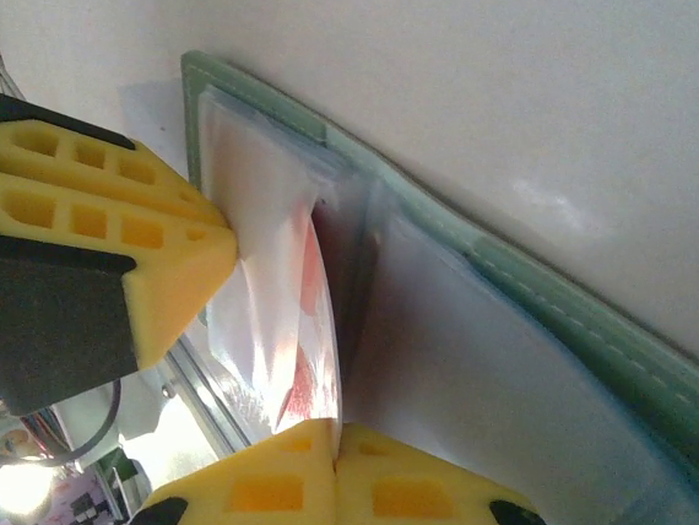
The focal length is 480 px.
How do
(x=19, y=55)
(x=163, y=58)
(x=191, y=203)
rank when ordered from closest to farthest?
(x=191, y=203) → (x=163, y=58) → (x=19, y=55)

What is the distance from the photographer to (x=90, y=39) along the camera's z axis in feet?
0.722

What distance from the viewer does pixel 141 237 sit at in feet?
0.380

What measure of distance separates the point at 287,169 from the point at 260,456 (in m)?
0.059

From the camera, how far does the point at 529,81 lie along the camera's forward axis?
0.068 meters

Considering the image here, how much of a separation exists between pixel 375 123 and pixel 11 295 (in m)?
0.079

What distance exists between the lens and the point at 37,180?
111mm

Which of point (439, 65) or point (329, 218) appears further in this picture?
point (329, 218)

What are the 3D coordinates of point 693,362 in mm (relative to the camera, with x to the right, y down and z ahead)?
(44, 13, 62)

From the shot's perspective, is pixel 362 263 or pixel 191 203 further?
pixel 191 203

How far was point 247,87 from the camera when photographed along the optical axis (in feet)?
0.398

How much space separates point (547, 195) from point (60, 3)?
27.1 cm

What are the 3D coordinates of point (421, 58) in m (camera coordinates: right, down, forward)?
(0.012, -0.034, 0.080)

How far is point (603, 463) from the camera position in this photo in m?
0.072

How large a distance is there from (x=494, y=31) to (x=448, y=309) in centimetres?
4.5

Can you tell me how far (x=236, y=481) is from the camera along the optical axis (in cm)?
6.8

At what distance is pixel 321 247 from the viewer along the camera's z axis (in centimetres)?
10.6

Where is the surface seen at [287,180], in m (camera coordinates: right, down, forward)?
(-0.014, -0.018, 0.105)

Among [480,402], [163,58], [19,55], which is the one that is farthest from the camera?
[19,55]

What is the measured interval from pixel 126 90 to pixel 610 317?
0.203m

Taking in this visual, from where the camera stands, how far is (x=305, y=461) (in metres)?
0.073

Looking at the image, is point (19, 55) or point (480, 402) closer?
point (480, 402)

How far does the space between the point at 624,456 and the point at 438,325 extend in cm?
3.5
